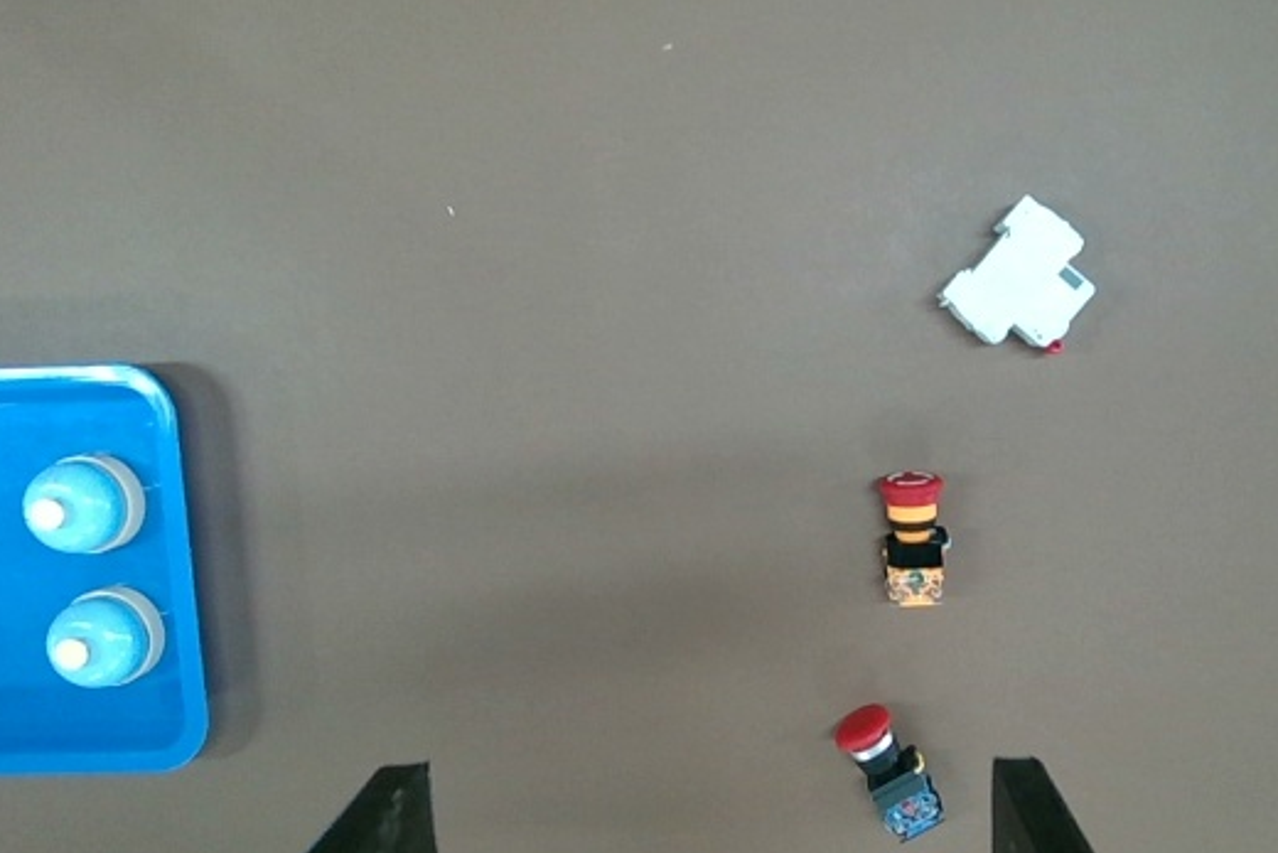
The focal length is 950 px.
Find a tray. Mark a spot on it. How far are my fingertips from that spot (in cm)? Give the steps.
Where the fingertips would meet: pixel (712, 778), depth ~ 16.4 cm
Tray: pixel (45, 414), depth ~ 61.6 cm
Ahead = object depth - fingertip depth = 61.6 - 16.4 = 45.2 cm
Right of the fingertips ~ -46.6 cm
Down from the fingertips ~ -7.1 cm
Distance = sqrt(ahead**2 + right**2 + down**2) = sqrt(45.2**2 + (-46.6)**2 + (-7.1)**2) = 65.3 cm
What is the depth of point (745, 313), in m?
0.586
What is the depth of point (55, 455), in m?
0.619
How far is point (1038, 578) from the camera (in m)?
0.592
